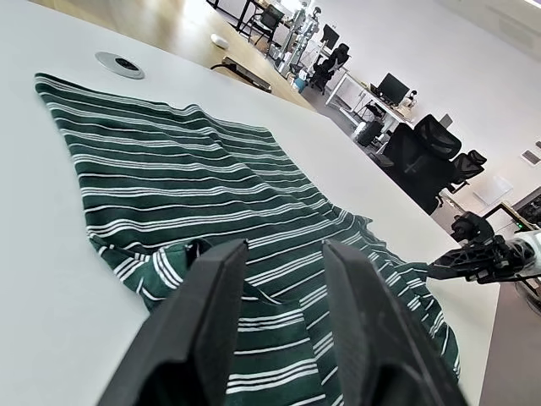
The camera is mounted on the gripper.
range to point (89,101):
26.7 cm
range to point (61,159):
20.8 cm
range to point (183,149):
29.4 cm
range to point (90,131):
24.0 cm
